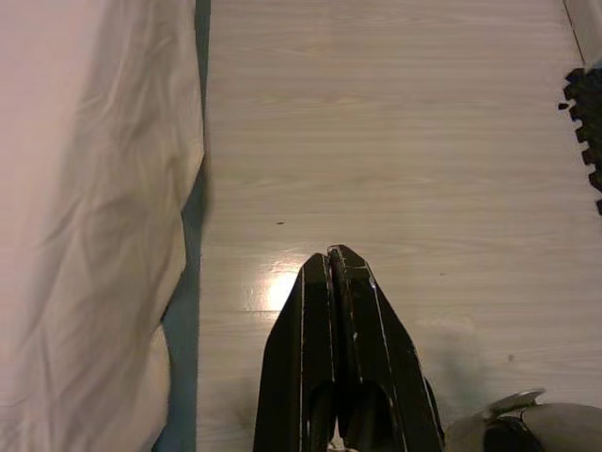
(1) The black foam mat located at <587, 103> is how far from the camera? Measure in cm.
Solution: 86.8 cm.
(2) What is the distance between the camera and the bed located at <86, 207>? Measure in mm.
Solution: 300 mm.
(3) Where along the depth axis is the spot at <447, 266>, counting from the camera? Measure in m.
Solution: 0.767 m.
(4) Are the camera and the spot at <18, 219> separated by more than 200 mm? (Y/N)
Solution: Y.
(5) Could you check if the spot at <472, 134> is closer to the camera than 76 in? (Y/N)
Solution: Y.
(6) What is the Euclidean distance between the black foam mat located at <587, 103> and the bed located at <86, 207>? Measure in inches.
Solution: 40.6 in.
